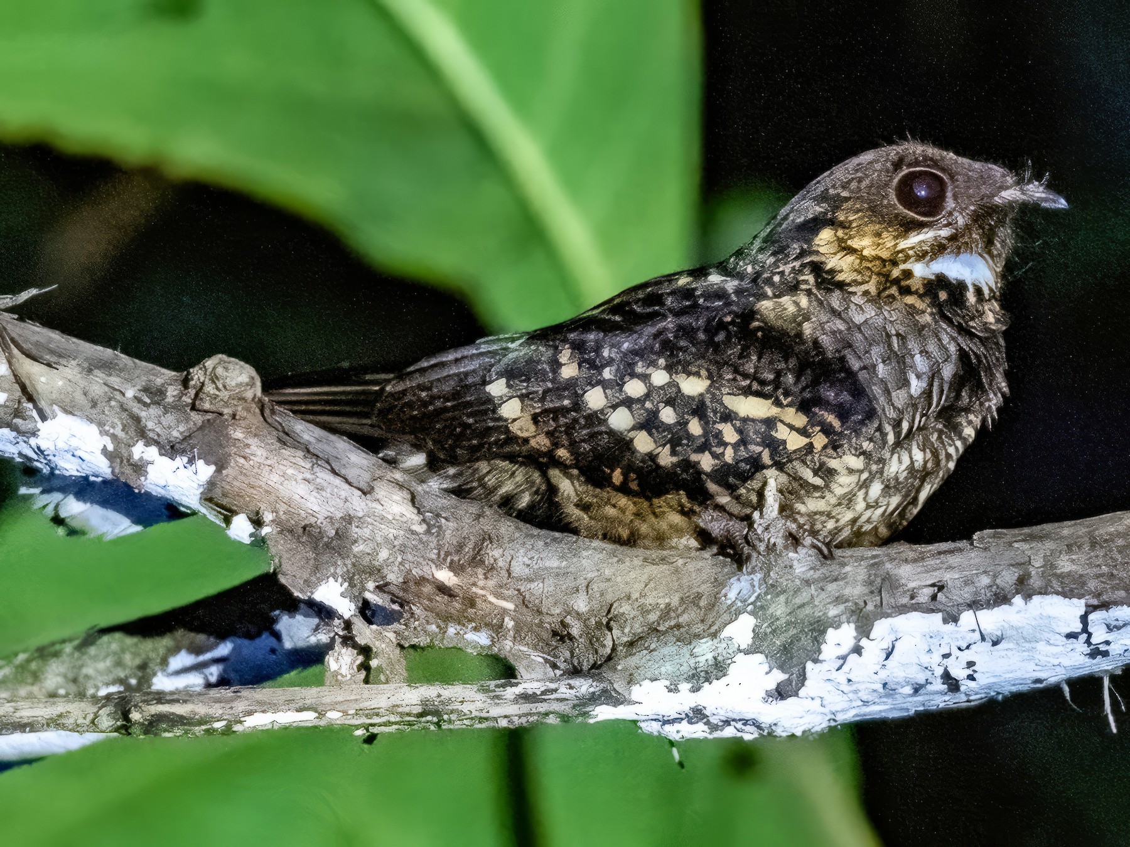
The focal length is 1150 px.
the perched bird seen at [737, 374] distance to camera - 29 cm
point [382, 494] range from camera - 26 cm
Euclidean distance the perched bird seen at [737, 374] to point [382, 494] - 9 cm
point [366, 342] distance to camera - 31 cm
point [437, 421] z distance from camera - 30 cm
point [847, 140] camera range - 31 cm
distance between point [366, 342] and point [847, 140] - 14 cm
